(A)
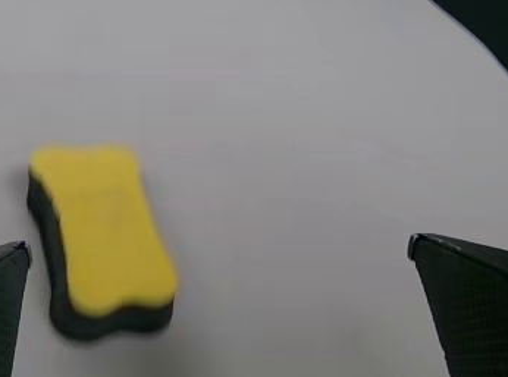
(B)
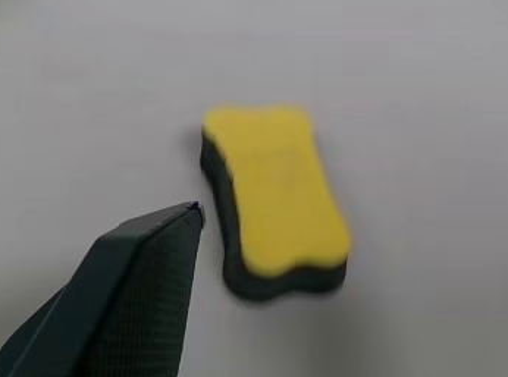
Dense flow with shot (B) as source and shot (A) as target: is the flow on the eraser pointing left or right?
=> left
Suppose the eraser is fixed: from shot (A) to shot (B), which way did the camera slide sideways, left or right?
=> left
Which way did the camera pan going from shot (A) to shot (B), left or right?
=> left
